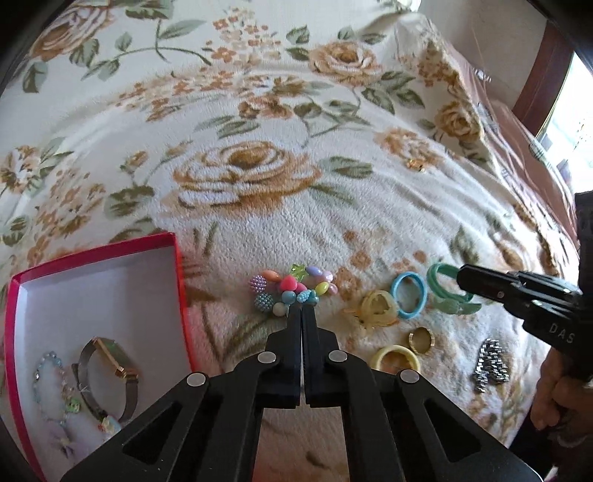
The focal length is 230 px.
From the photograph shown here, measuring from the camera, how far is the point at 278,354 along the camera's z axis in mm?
80

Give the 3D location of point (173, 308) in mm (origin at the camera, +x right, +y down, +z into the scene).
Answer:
(-88, 38, 138)

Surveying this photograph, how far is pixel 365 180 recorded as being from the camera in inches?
9.46

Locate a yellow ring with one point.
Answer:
(394,357)

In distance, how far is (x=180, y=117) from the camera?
9.88 inches

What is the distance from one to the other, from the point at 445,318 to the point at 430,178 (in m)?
0.21

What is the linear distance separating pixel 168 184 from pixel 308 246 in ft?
0.50

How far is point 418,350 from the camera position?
151 millimetres

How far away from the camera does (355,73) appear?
38.7 centimetres

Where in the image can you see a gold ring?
[421,338]

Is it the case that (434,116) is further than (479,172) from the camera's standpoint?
Yes

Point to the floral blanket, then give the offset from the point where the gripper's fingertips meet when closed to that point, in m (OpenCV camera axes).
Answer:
(259, 111), offset (-0.061, -0.246, 0.158)

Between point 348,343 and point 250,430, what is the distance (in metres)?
0.11

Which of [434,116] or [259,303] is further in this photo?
[434,116]

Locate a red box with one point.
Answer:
[177, 267]

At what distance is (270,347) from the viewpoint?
3.43 inches

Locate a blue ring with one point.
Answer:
[407, 294]

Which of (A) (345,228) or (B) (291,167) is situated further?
(B) (291,167)

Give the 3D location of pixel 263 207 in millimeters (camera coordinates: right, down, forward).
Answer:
(-32, -41, 196)

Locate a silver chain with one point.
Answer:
[491, 365]

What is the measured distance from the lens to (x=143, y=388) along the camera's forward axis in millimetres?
105

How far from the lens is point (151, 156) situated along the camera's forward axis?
21.0 centimetres

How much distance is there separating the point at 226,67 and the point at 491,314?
0.53 metres
